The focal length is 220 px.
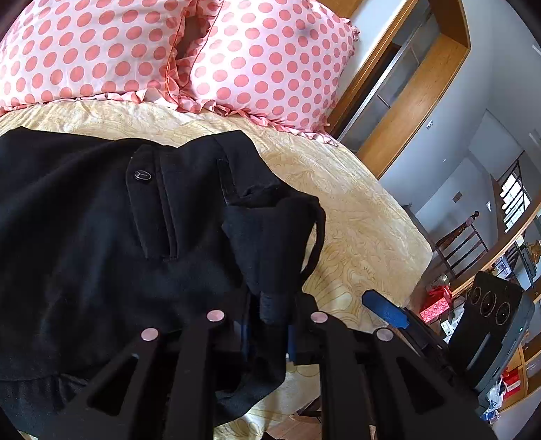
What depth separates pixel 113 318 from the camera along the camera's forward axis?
8.8 centimetres

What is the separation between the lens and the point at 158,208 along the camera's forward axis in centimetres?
13.2

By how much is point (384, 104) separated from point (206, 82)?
1.603 metres

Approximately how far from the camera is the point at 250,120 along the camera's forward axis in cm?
43.9

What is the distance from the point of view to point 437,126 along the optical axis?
4.680 feet

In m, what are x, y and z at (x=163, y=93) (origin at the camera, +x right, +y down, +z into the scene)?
(-0.191, -0.228, 0.305)

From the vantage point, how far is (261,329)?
0.273 ft

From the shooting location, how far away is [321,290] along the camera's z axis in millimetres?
201

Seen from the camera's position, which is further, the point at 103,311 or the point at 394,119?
the point at 394,119

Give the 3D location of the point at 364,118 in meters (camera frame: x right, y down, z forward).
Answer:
(0.707, -0.767, 1.393)

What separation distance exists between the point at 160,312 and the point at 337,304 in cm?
16.1

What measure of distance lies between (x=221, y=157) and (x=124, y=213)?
0.330ft

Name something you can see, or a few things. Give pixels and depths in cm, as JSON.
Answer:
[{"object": "black pants", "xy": [104, 239], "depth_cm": 10.4}, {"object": "cream bedspread", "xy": [357, 211], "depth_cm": 37.1}, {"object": "dark button", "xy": [142, 175], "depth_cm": 14.3}]

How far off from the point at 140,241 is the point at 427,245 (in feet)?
2.120

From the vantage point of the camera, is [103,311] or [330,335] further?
[103,311]

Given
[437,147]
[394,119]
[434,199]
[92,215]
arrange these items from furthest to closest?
[434,199], [437,147], [394,119], [92,215]

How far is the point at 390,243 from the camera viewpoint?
35.9cm

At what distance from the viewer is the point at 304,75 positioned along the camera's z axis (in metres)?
0.412
